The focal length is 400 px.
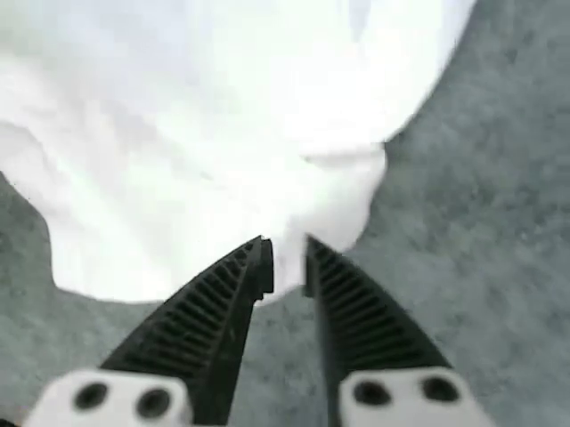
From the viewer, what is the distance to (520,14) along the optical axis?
0.133 m

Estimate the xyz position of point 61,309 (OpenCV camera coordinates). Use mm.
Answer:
(-116, 54, 215)

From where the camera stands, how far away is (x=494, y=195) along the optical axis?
164mm

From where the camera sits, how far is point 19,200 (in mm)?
184

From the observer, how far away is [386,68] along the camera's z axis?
14.5cm

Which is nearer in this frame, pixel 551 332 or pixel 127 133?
pixel 127 133

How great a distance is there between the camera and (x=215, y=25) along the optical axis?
0.474 ft

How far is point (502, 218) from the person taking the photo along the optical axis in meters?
0.168

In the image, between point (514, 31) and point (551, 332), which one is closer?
point (514, 31)

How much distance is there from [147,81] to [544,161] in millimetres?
155

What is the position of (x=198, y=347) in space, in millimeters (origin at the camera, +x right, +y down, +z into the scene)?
(-18, 31, 89)

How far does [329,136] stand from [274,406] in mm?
167

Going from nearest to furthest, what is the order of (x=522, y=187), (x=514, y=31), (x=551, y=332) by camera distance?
(x=514, y=31), (x=522, y=187), (x=551, y=332)

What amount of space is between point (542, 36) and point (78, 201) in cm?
19.2

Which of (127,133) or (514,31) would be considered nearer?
(514,31)

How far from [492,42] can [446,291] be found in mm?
108

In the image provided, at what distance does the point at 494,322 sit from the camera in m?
0.195

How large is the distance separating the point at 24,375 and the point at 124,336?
3.14 inches

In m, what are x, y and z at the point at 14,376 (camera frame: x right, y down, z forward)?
(-0.162, 0.103, 0.246)

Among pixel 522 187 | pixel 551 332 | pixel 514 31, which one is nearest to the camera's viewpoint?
pixel 514 31

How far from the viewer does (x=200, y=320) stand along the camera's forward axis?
9.8cm

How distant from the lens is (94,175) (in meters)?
0.175

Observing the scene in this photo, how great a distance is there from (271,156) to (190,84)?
0.137ft
